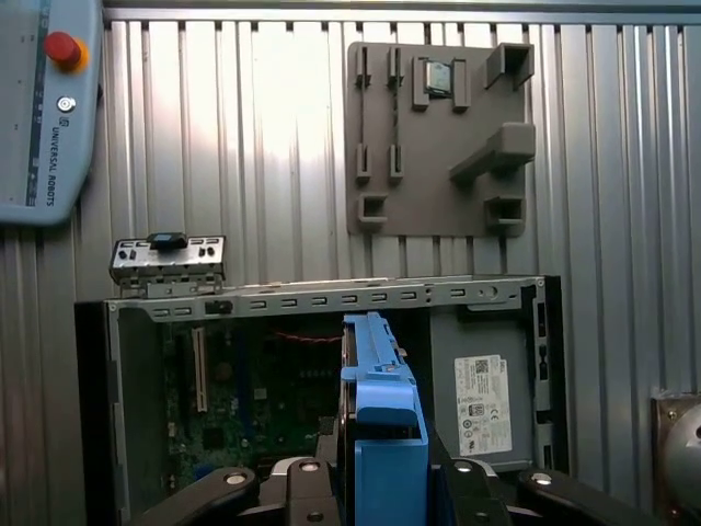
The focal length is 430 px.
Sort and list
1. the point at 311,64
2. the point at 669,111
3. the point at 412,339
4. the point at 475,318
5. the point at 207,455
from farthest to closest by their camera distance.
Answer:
1. the point at 669,111
2. the point at 311,64
3. the point at 207,455
4. the point at 412,339
5. the point at 475,318

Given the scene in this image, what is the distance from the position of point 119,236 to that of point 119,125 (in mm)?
122

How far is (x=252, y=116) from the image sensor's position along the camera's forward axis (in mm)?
486

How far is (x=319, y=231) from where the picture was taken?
1.610 feet

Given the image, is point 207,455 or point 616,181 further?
point 616,181

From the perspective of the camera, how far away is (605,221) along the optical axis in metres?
0.519

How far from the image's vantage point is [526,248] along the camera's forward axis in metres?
0.511

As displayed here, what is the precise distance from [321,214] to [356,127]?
0.345 feet

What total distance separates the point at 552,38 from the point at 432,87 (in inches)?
6.79

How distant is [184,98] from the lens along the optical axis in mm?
480

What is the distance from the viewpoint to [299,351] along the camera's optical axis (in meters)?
0.469

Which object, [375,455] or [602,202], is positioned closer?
[375,455]

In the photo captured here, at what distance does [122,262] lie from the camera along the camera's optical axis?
1.129 feet

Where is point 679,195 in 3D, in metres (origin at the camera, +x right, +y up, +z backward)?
(0.405, 0.090, -0.528)

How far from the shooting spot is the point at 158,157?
47.7 cm

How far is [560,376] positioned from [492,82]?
1.095 ft

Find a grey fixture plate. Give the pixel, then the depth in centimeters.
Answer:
(438,144), 49.4 centimeters

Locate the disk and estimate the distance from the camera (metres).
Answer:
[383, 429], 0.117 metres

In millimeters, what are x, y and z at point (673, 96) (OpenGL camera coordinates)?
(398, 212, -529)
